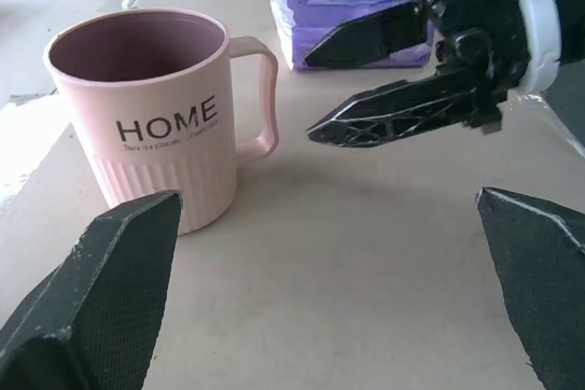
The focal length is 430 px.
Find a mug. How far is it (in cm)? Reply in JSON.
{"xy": [153, 113], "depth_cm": 17.2}
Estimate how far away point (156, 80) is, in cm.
16.3
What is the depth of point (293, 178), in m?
0.258
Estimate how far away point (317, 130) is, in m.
0.196
